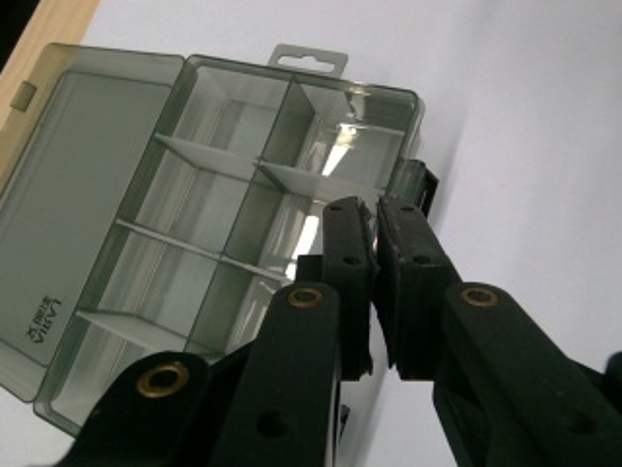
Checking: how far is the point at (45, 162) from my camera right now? Approximately 294mm.
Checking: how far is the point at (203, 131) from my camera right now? Approximately 263mm.
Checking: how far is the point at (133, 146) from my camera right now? Approximately 275mm.
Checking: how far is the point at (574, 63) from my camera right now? Approximately 208mm.
